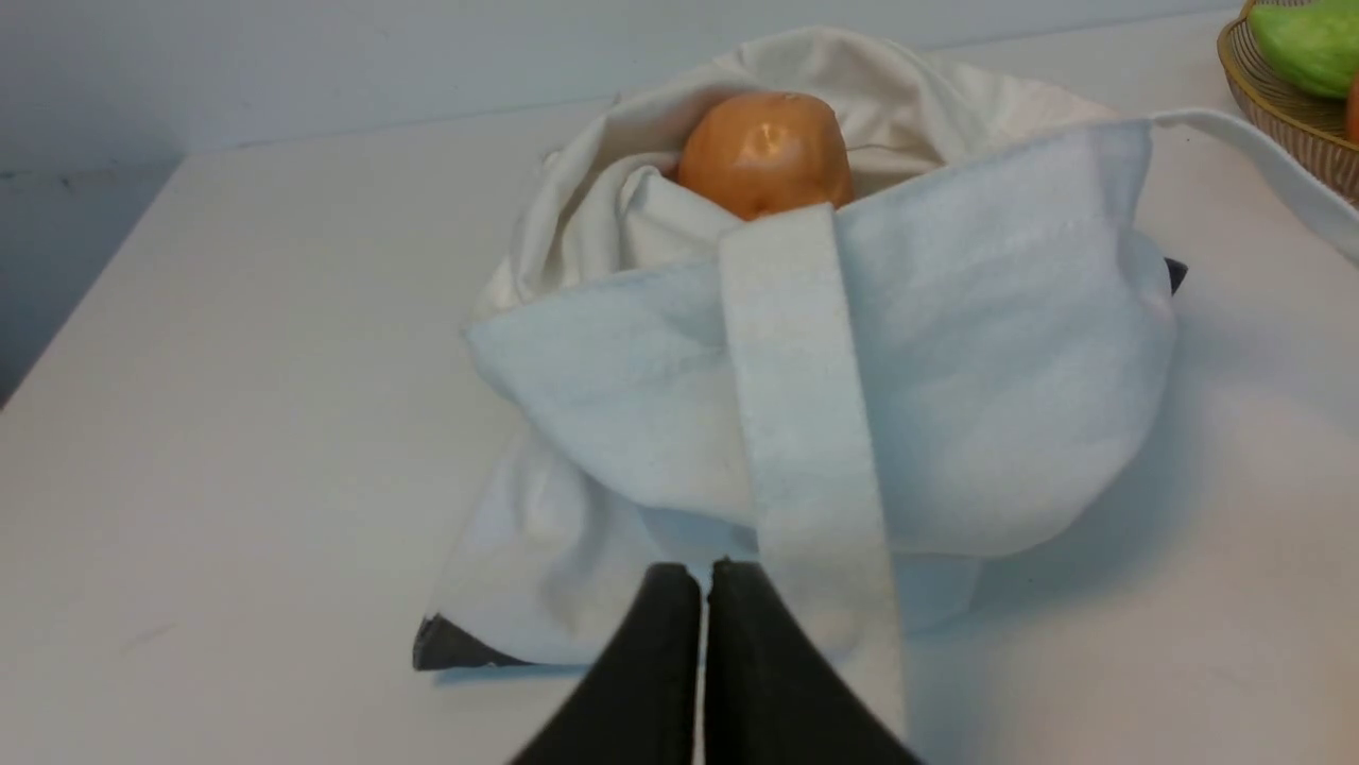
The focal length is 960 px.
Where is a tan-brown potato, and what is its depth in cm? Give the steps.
Pixel: (767, 167)
Endpoints: (676, 168), (845, 142)
Apparent span = √((845 − 676)² + (168 − 142)²) = 171 px
True span ≈ 5.5 cm
Distance = focal length × true span / apparent span = 960 × 5.5 / 171 = 30.9 cm
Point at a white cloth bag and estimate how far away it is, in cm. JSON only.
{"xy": [956, 352], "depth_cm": 21.8}
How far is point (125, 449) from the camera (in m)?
0.37
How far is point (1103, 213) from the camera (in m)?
0.21
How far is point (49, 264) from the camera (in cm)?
62.5
